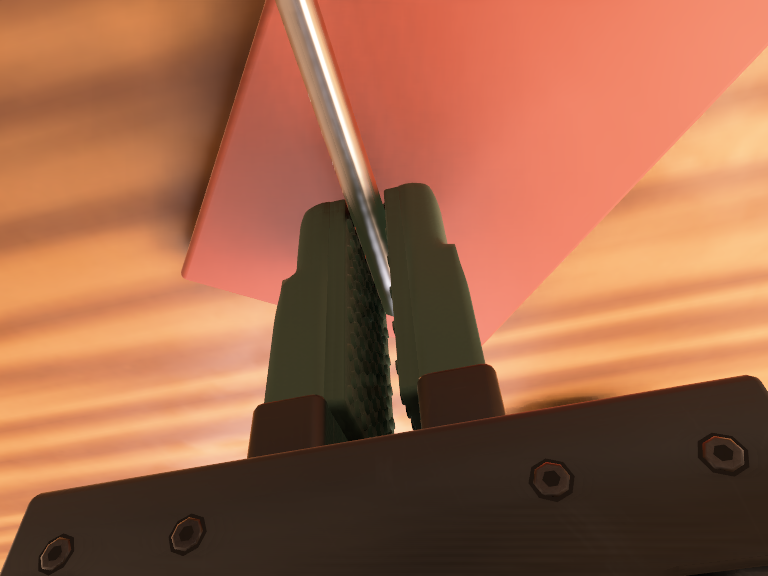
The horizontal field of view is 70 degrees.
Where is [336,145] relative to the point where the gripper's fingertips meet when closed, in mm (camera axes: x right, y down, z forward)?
(-9, -18, -30)

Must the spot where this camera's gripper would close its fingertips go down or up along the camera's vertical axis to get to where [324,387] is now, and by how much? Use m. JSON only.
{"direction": "down", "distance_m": 0.023}

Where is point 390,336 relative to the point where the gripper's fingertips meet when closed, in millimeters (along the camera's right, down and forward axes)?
(2, 24, 49)

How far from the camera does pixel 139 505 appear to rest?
70 mm

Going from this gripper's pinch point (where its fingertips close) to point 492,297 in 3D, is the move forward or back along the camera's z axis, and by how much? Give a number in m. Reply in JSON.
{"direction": "forward", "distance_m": 0.037}

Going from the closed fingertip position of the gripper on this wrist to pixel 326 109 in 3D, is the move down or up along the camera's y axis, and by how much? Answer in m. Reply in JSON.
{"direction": "up", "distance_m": 0.023}

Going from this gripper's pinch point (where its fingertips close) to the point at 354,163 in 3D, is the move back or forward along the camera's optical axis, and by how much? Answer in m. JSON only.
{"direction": "back", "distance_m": 0.027}

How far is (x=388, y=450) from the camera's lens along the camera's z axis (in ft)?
0.219

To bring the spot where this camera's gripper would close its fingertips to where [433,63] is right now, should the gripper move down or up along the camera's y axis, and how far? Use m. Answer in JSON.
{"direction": "up", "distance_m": 0.040}

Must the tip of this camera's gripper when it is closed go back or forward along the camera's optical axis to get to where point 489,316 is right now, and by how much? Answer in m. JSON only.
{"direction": "forward", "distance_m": 0.044}

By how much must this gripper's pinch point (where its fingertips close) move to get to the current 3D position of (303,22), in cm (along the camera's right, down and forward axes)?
(-1.3, -3.4, -4.6)

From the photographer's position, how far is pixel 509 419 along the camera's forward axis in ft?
0.216

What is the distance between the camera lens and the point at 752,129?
0.144 meters

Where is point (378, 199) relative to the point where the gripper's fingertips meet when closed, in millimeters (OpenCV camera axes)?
(-1, -10, -18)

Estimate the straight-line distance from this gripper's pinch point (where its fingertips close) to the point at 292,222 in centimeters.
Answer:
2.9

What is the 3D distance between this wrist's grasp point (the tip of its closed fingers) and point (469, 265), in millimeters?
37

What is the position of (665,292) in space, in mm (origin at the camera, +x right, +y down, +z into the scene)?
(97, 2, 188)

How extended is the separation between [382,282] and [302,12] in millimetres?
61
